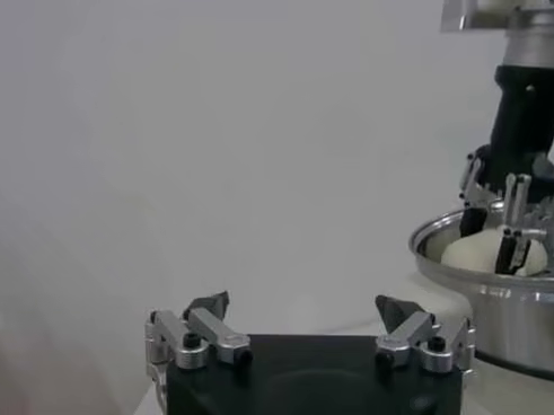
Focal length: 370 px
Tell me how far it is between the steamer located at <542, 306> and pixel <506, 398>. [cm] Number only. 9.2
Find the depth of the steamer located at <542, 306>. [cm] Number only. 24.0
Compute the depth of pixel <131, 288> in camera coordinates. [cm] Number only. 69.7
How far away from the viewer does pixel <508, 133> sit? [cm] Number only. 31.1
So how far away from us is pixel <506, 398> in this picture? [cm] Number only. 27.9
